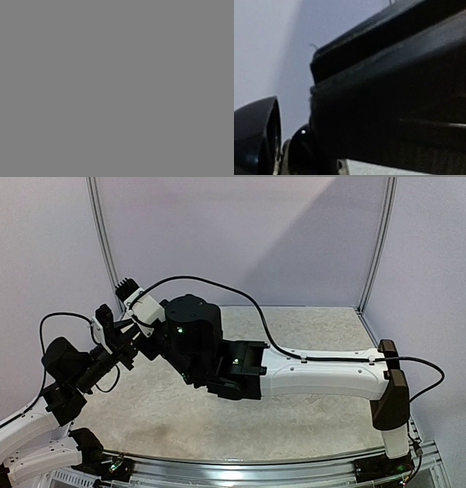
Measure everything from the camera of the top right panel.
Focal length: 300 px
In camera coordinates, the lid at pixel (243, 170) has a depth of 6.5 cm.
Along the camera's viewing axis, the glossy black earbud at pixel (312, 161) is 8.1 cm out.
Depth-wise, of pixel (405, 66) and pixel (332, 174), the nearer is pixel (405, 66).
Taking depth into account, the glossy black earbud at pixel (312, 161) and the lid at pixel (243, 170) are 2.1 cm apart.
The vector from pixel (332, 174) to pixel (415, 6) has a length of 4.7 cm.
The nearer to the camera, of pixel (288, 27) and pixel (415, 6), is pixel (415, 6).
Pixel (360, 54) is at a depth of 6.5 cm.
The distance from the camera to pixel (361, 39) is 6.5 cm.
